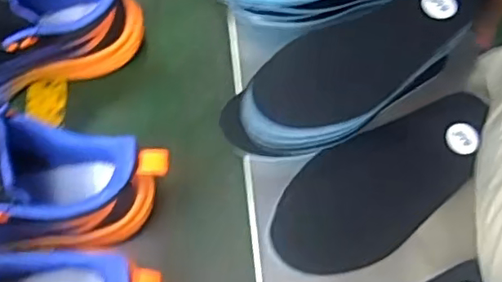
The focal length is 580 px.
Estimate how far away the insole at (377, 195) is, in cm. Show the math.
Edge pixels: (269, 233), (484, 125)
Actual size ≈ 20.5 cm
Apparent size = √((484 − 269)² + (233 − 125)²) = 241 px
Depth = focal length × actual size ÷ apparent size = 580 × 20.5 ÷ 241 = 49.3 cm
